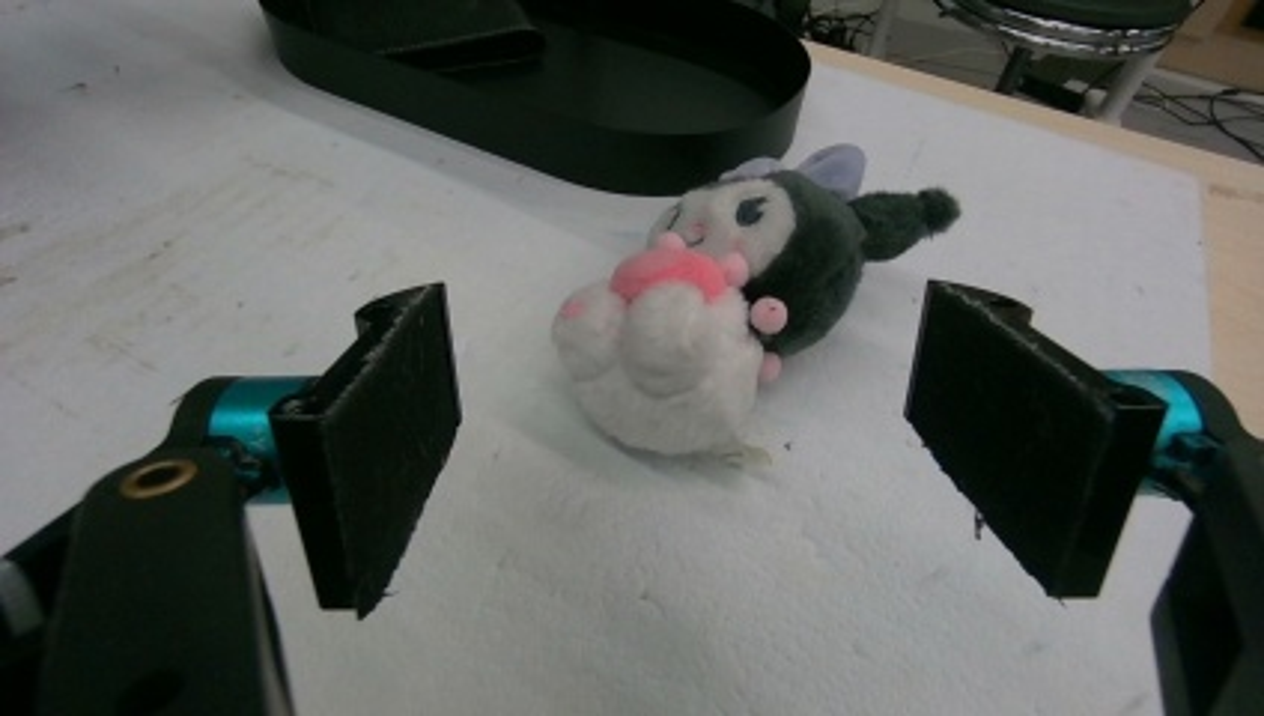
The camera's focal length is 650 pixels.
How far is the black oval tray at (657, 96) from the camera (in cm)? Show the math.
Real size ~ 22.1 cm
Edges: (344, 96), (800, 96)
Size in the image = 800 - 344 = 456 px
Depth = focal length * real size / size in the image = 650 * 22.1 / 456 = 31.5 cm
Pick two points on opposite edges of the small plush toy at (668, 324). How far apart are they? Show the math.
Real size ~ 5.2 cm
Edges: (634, 444), (690, 253)
Size in the image = sqrt((690 - 634)**2 + (444 - 253)**2) = 199 px
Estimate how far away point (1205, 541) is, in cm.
6.7
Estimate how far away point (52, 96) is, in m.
0.305
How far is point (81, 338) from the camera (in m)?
0.208
